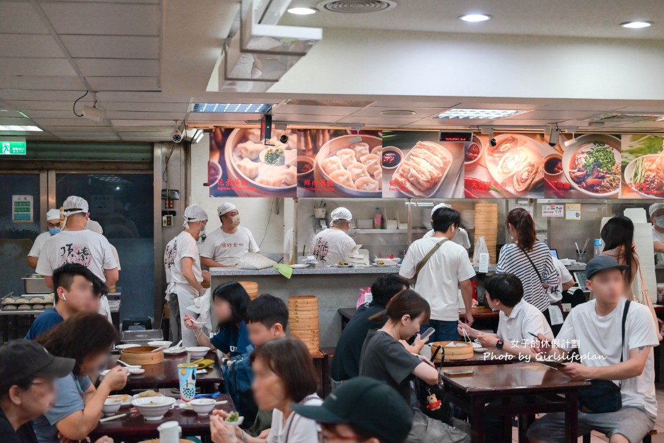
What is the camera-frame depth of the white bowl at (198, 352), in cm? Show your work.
Edges: (187, 355), (210, 348)
True size across the view ≈ 16.4 cm
Size in the image = √((210 - 187)² + (355 - 348)²) = 24 px
Focal length ≈ 690 px
Depth = focal length × true size / size in the image = 690 × 16.4 / 24 = 471.5 cm
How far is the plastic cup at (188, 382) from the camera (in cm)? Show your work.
Edges: (186, 363), (189, 401)
True size across the view ≈ 19.6 cm
Size in the image = √((189 - 186)² + (401 - 363)²) = 38 px
Depth = focal length × true size / size in the image = 690 × 19.6 / 38 = 355.9 cm
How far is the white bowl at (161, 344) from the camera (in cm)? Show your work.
Edges: (147, 342), (171, 344)
True size across the view ≈ 17.8 cm
Size in the image = √((171 - 147)² + (344 - 342)²) = 24 px
Depth = focal length × true size / size in the image = 690 × 17.8 / 24 = 511.8 cm
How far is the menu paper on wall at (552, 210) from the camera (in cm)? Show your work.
Edges: (541, 210), (564, 210)
True size across the view ≈ 29.7 cm
Size in the image = 564 - 541 = 23 px
Depth = focal length × true size / size in the image = 690 × 29.7 / 23 = 891.0 cm
